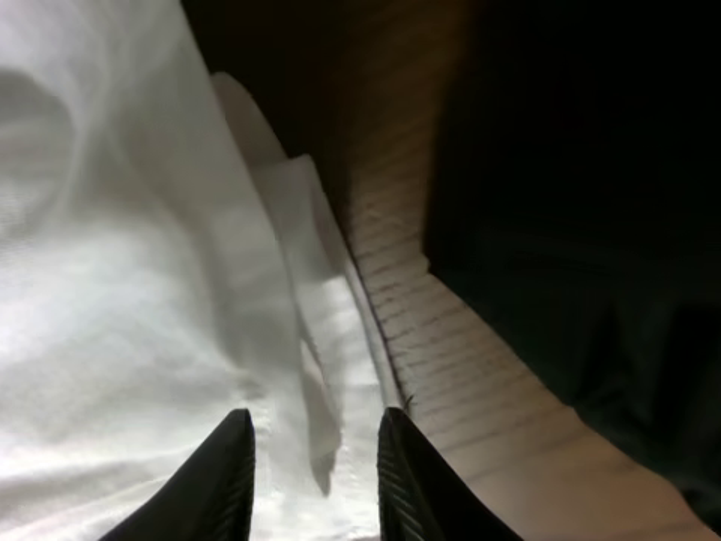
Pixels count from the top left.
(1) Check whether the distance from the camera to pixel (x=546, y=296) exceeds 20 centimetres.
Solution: no
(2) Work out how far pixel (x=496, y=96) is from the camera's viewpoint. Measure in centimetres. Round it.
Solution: Pixel (x=496, y=96) sits about 11 centimetres away.
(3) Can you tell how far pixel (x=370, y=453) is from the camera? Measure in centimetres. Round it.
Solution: 15 centimetres.
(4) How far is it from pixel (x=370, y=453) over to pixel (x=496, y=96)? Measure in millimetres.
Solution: Looks like 103 millimetres.
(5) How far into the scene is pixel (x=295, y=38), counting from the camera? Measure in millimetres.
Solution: 98 millimetres.
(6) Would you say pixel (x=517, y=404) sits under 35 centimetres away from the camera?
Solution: yes
